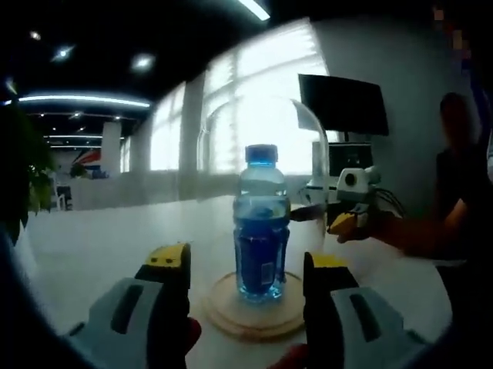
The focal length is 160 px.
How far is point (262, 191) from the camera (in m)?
0.172
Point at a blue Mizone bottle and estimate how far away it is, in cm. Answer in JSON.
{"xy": [263, 207], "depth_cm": 16.9}
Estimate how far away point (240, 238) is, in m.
0.178
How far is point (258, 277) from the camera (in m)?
0.170
